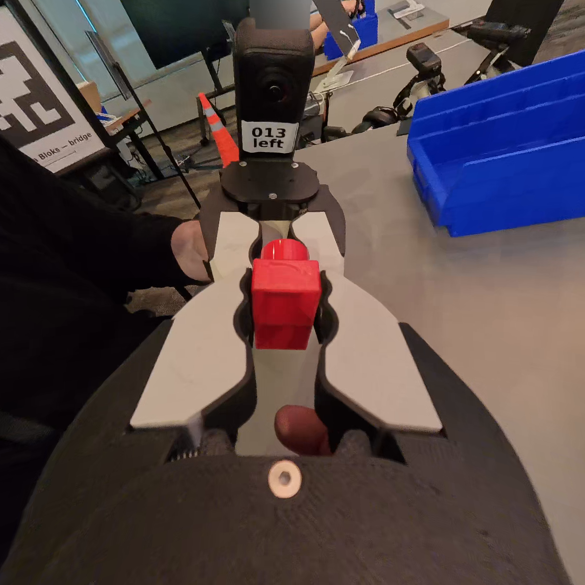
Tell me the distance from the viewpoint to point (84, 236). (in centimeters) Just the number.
30.0
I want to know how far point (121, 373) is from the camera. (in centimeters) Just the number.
7.4
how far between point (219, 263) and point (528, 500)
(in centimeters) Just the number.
14.7
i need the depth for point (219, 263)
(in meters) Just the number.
0.157
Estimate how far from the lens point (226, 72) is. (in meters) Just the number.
3.683
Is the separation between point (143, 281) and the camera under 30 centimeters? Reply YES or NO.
NO
